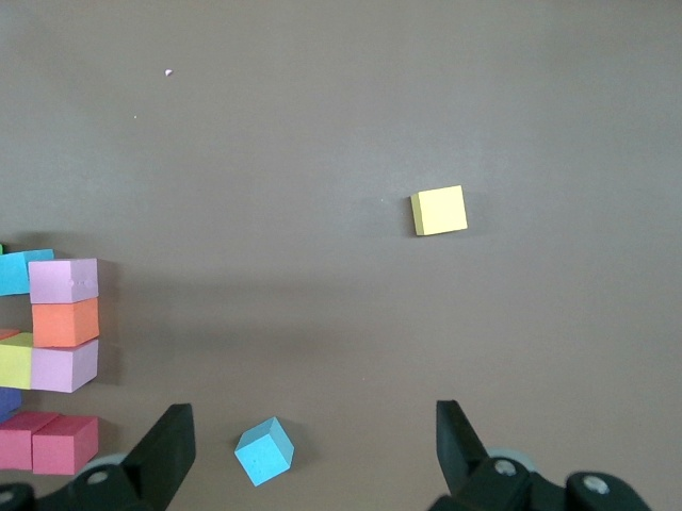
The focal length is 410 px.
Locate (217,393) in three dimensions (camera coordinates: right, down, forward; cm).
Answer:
(-19.6, 21.3, 64.2)

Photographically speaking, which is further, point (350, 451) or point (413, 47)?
point (350, 451)

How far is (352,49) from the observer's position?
23.50 inches

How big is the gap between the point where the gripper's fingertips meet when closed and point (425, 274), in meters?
0.479

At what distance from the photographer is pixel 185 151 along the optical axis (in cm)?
61.3

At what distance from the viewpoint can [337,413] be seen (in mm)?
641

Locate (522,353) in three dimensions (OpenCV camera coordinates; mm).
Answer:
(275, 149, 630)

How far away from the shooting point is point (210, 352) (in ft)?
2.090

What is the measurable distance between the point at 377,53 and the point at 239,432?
614mm

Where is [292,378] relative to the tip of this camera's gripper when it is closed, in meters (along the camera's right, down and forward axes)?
(-0.068, 0.128, 0.474)

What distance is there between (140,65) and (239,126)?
171 mm

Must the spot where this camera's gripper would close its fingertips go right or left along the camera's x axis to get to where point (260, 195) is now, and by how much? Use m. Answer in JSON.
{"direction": "left", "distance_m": 0.113}

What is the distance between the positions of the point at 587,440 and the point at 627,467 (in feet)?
0.254

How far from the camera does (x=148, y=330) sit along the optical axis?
0.636 meters

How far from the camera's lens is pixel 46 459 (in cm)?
59.3

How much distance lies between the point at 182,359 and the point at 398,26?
0.595m

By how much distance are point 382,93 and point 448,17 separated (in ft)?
0.470

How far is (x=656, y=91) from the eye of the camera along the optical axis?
595 millimetres

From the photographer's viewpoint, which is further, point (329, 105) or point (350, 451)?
point (350, 451)

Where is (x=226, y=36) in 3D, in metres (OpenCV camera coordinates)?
(-0.171, -0.323, 0.598)

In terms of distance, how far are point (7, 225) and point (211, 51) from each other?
40.9 cm

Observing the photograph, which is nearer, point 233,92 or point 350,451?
point 233,92

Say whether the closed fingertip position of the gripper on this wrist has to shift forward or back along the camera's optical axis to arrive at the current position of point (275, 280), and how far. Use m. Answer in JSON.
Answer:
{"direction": "forward", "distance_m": 0.462}

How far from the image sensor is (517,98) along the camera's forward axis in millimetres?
599

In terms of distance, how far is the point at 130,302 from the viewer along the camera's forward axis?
0.633 meters
